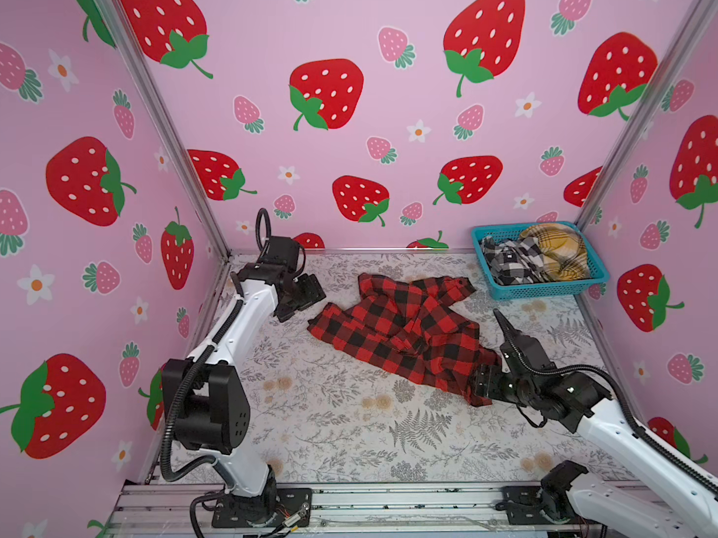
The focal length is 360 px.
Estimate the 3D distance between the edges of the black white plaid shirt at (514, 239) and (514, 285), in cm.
18.3
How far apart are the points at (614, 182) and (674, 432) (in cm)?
66.7
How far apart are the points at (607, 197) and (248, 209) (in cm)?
108.9
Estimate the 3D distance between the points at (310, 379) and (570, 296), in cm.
82.3
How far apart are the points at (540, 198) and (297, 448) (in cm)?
99.6
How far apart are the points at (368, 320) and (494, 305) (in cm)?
39.1
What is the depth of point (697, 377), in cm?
75.7
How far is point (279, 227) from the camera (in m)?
1.193
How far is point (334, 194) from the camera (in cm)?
110.7
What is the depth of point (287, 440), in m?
0.845
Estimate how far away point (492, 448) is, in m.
0.833
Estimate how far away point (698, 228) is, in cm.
75.5
